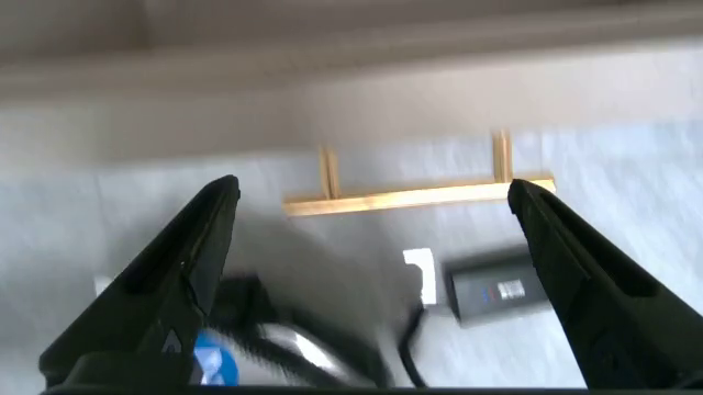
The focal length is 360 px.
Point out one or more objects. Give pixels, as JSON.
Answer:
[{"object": "handle", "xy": [417, 198]}]

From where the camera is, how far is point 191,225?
3.78 inches

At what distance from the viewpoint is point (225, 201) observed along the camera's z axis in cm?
10.8

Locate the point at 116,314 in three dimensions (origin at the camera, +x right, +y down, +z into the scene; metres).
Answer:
(-0.047, 0.024, 0.072)

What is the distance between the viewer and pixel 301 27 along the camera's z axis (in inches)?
10.89

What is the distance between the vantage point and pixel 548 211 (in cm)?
10.4

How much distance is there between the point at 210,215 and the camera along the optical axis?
10.0cm

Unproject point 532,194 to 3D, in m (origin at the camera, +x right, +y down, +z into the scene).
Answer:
(0.057, 0.000, 0.111)

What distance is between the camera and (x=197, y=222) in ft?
0.317

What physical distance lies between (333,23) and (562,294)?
0.250 m

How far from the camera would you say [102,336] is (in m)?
0.068

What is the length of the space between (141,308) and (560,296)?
10.3 centimetres

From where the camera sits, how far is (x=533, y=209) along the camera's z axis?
0.357 feet
